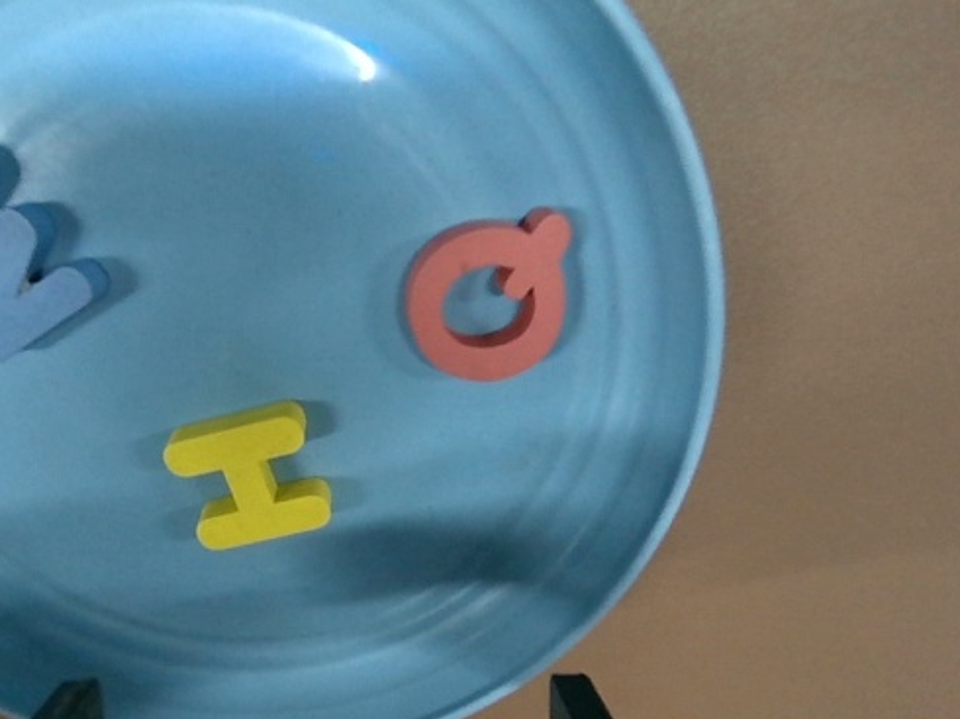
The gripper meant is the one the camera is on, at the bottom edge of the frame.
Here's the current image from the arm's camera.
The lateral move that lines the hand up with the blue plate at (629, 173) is 5.7cm right.
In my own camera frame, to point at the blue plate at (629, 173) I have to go up.
